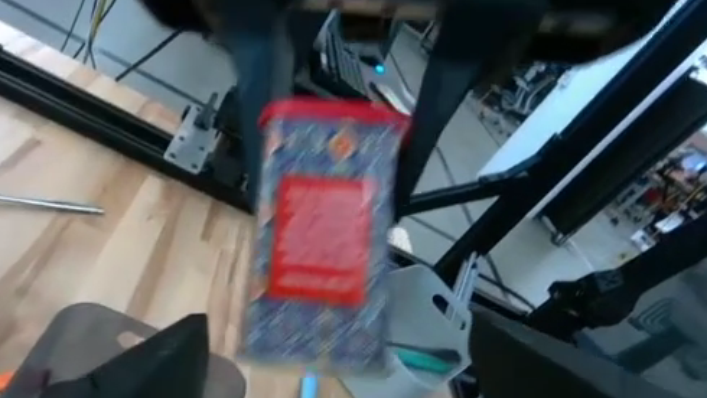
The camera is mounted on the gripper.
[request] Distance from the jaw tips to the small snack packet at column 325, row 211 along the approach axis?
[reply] Approximately 4 cm.
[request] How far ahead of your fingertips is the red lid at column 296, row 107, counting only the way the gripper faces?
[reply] Approximately 5 cm.
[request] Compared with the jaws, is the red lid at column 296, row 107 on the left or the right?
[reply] Left.
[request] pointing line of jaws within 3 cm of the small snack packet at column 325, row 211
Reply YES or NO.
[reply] YES.
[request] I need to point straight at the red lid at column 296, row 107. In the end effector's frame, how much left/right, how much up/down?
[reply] Left: 1 cm, then up: 5 cm.
